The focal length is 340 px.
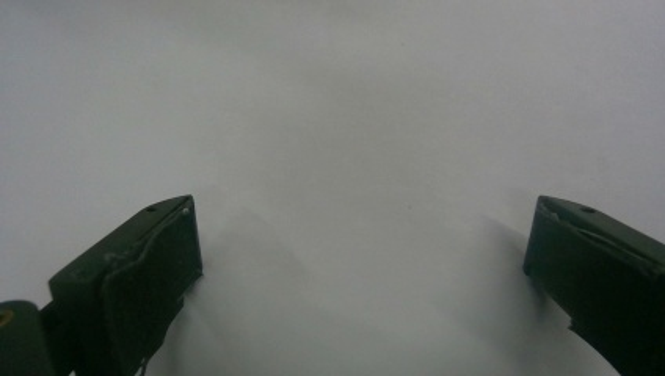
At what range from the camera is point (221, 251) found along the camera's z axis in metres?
0.108

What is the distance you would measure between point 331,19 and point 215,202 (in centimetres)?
9.7

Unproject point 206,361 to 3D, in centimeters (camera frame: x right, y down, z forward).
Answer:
(-3.5, 4.9, 9.5)

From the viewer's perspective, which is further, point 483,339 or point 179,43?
point 179,43

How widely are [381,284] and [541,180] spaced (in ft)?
0.223

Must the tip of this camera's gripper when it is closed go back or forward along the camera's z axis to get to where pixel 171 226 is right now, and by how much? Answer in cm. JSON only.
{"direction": "back", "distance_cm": 3.7}

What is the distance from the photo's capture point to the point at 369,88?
0.135 m

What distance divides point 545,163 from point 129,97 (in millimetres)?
159

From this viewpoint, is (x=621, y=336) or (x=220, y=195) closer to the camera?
(x=621, y=336)

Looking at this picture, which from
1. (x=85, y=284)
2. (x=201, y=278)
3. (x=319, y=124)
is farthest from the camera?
(x=319, y=124)

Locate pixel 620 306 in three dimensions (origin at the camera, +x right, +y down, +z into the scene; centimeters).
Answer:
(5.5, 2.3, 6.4)

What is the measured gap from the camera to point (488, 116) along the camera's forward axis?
13.0 centimetres

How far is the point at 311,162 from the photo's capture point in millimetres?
122

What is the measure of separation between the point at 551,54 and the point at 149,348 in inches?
6.82

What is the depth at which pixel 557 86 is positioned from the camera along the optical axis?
0.135m

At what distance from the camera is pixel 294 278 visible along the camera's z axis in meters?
0.105

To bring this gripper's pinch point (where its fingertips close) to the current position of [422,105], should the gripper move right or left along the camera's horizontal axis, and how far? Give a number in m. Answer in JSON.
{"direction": "right", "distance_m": 0.026}

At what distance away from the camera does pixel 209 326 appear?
99 mm

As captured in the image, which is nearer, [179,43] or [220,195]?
[220,195]

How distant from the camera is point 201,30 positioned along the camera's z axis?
5.84 inches

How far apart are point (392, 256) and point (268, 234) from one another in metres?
0.040

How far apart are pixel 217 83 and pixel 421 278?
0.106 m

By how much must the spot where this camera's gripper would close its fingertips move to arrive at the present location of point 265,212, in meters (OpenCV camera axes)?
(-0.031, 0.002, 0.002)

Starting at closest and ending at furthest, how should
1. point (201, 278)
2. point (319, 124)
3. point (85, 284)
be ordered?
point (85, 284)
point (201, 278)
point (319, 124)

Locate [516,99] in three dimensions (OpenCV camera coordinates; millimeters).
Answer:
(73, -35, 133)

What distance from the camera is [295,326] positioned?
0.327ft

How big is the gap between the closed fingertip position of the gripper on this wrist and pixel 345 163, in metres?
0.018
